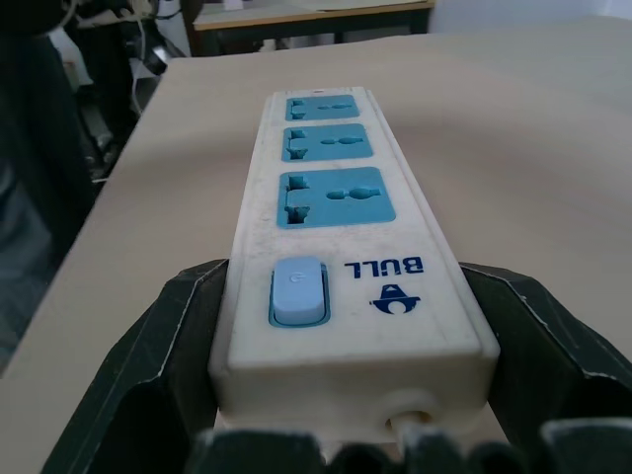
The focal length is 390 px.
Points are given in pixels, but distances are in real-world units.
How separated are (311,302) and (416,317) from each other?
2.1 cm

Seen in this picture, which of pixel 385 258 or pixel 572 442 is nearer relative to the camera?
pixel 572 442

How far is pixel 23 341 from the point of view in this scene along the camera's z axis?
0.16m

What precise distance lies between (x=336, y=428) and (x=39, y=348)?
0.455ft

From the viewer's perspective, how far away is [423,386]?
74 millimetres

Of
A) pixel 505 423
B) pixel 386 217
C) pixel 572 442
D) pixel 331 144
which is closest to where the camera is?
pixel 572 442

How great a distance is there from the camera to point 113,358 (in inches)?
2.41

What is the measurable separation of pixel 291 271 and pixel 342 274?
1.2 cm

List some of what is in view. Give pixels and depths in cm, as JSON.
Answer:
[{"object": "strip", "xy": [342, 258], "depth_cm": 9.4}]

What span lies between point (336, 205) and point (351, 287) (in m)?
0.04

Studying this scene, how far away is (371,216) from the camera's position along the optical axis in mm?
110

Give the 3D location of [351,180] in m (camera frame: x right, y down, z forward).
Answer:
(0.013, -0.019, 0.130)

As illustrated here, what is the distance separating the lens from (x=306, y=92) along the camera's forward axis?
213 millimetres

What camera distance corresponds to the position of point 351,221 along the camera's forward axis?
108mm

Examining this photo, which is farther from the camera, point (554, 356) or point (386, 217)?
point (386, 217)

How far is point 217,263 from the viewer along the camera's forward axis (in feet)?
0.31

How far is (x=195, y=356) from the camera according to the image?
0.07 meters

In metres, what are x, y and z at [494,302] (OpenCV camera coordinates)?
(0.036, 0.013, 0.077)
